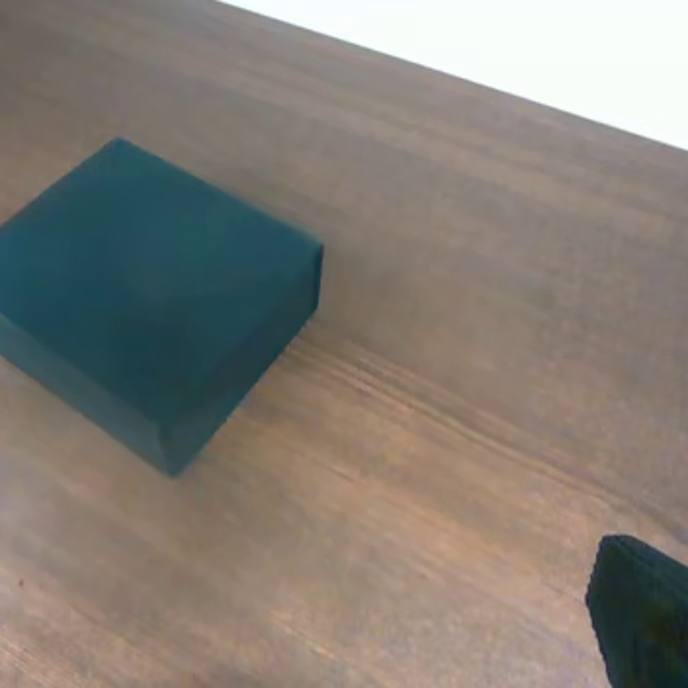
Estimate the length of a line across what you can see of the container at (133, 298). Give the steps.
Physical span ≈ 19.2 cm
Edge pixels: (56, 393), (206, 183)
Span in pixels = sqrt((206 - 56)^2 + (393 - 183)^2) = 258 px
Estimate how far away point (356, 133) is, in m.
0.657
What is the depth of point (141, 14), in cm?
77.3
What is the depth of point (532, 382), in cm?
49.6
